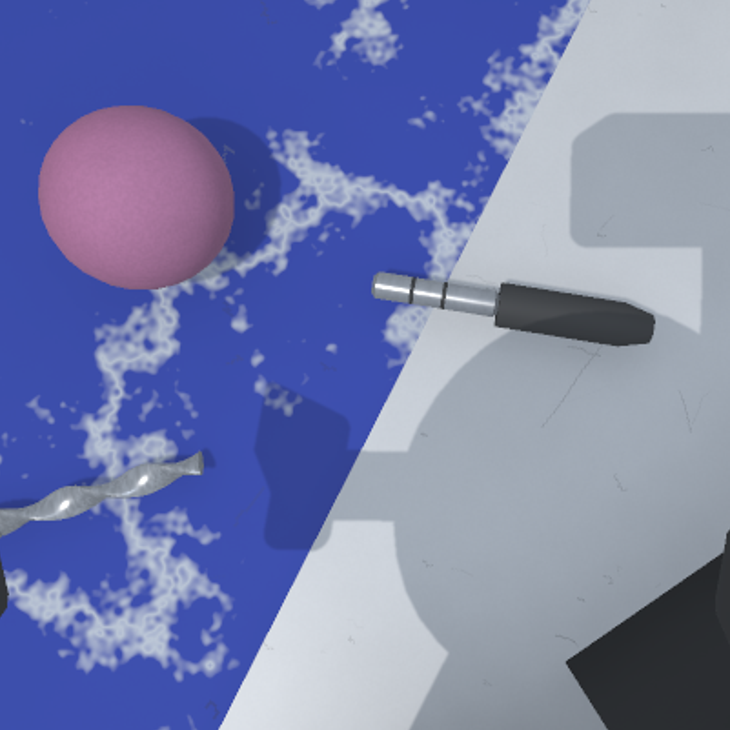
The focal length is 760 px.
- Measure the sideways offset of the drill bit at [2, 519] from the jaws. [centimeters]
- 8.8 cm to the left
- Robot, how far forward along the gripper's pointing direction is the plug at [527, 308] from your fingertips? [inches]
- 3.0 in
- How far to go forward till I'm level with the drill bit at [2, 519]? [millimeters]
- 57 mm
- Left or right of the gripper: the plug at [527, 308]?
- Right
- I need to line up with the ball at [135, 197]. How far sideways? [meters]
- 0.049 m to the left
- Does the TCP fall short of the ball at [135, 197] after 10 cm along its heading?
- No
